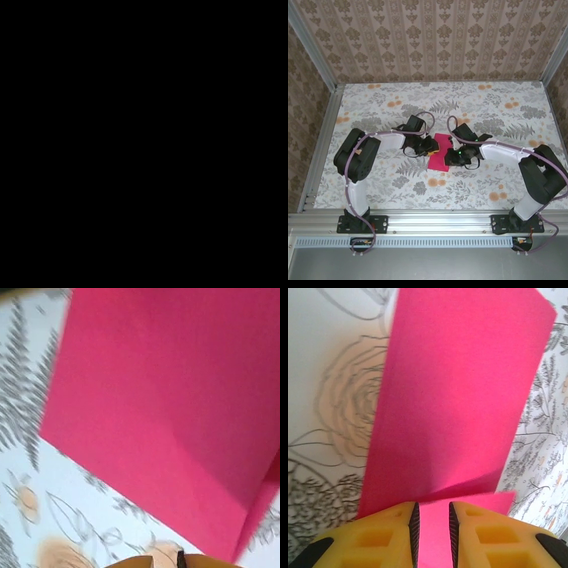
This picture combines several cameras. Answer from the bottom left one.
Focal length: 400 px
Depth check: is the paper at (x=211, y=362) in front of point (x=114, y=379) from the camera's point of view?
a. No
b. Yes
b.
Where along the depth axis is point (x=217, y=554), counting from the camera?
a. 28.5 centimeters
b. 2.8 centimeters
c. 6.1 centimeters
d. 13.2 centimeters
d.
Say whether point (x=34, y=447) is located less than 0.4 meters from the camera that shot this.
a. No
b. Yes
b.
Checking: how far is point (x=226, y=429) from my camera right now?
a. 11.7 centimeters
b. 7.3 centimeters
a.
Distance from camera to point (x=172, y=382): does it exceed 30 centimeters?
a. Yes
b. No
b.
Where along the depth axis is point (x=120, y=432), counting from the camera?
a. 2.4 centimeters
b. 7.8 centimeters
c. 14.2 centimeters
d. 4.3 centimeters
c.
